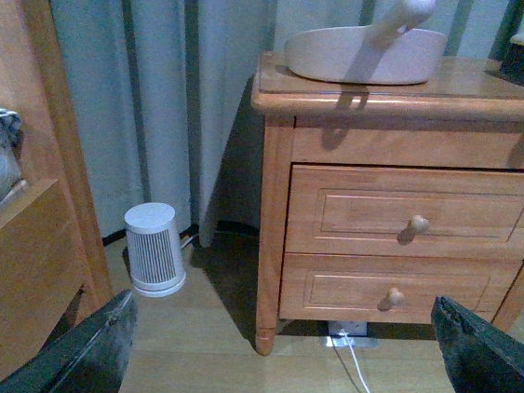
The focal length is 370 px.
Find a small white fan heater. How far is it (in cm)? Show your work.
Position in the image: (155, 248)
Edge pixels: (147, 203), (161, 297)
Apparent size = √((161 − 147)² + (297 − 203)²) = 95 px
Real size ≈ 21.8 cm
Depth = focal length × real size / apparent size = 370 × 21.8 / 95 = 84.9 cm
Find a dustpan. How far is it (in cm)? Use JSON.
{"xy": [363, 55], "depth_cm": 45.5}
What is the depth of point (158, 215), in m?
0.828
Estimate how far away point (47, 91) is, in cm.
46.3
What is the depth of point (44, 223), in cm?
45.1
